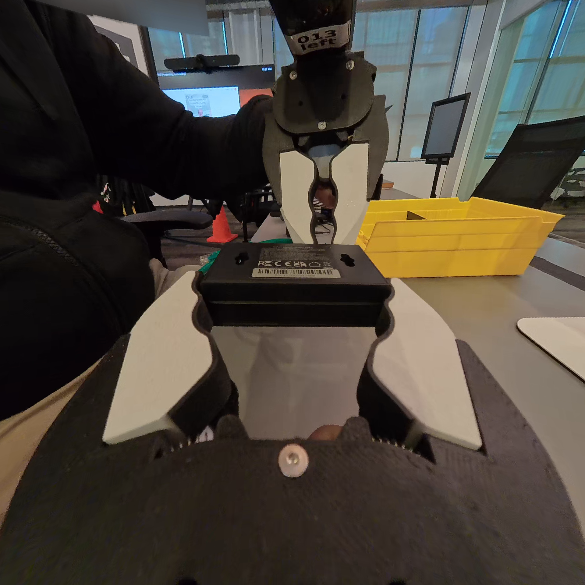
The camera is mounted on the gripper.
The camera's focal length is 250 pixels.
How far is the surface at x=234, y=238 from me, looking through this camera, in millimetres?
The depth is 2738 mm.
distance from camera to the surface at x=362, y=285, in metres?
Estimated at 0.107 m.
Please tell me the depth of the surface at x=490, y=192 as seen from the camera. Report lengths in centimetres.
Depth: 118.4 cm.
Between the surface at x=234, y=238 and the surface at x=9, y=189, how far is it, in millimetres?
My estimate is 2609 mm.
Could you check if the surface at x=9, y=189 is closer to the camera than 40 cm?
Yes.
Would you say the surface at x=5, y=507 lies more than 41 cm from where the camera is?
No.
